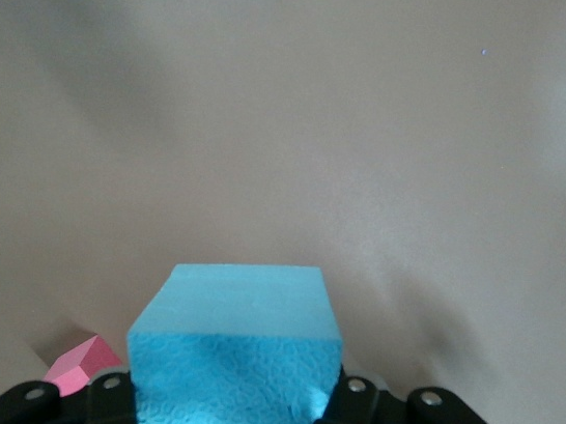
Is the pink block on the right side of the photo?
No, it's on the left
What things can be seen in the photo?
Two blocks, black gripper fingers and a plain surface
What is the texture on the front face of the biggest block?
Bumpy and wrinkled
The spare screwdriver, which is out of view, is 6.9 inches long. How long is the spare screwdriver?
6.9 inches
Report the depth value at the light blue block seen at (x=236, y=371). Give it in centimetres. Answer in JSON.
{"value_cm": 10.6}
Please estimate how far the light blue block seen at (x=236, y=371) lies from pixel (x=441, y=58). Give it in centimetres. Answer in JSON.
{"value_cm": 41.7}
